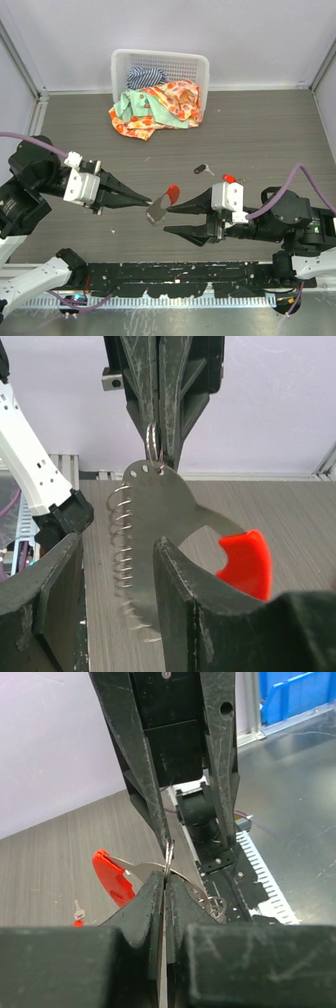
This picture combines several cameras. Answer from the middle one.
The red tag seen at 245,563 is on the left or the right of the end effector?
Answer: right
